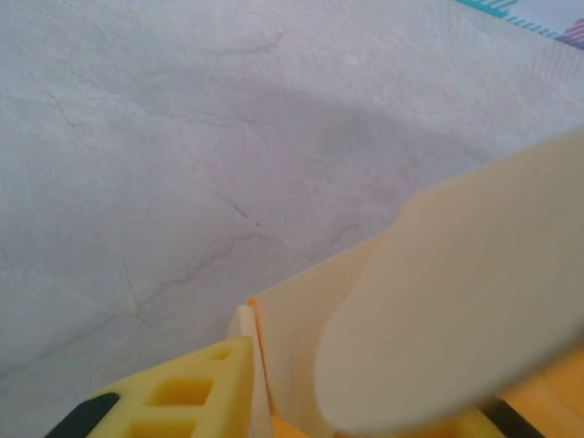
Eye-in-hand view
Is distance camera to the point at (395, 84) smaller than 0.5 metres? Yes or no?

Yes

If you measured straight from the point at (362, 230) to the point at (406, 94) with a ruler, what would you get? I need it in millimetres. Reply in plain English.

The segment joining the point at (362, 230) and the point at (406, 94) has a length of 125 millimetres.

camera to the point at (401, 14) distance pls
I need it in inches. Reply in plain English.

From where the picture was taken, the point at (401, 14) is about 12.0 inches away.

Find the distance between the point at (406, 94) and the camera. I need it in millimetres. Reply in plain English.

The distance from the camera to the point at (406, 94) is 266 millimetres.

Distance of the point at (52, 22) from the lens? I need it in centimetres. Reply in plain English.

The camera sees the point at (52, 22) at a depth of 19.0 centimetres.

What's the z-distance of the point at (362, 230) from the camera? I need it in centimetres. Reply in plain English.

The depth of the point at (362, 230) is 20.6 centimetres.

